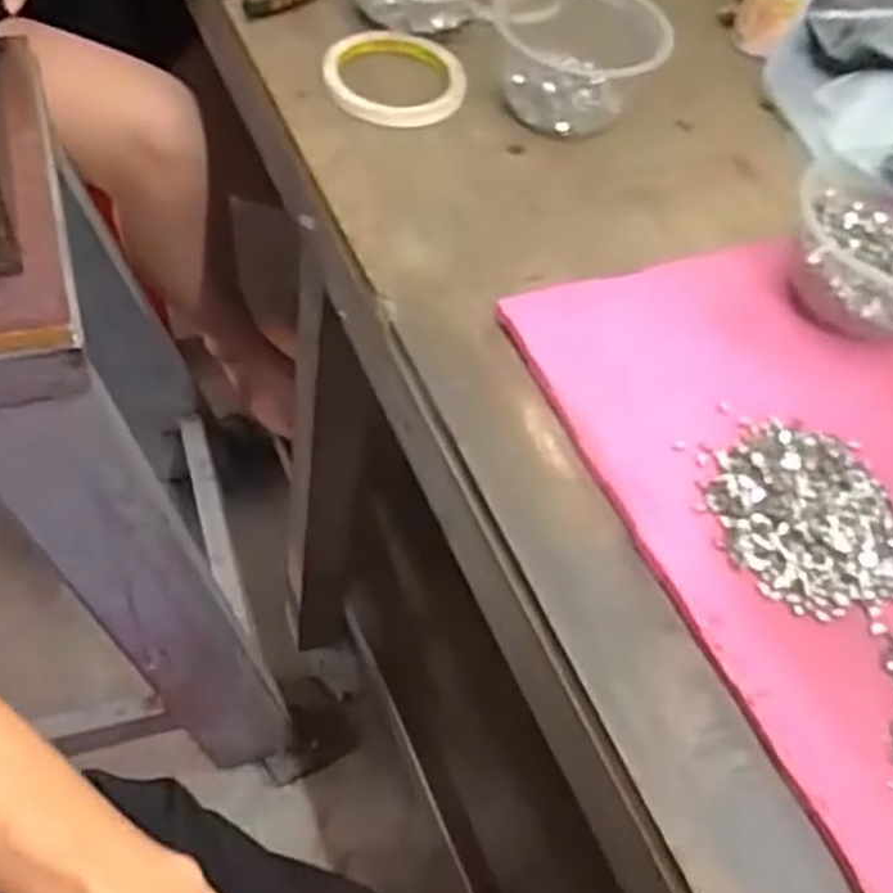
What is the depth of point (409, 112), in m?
0.63
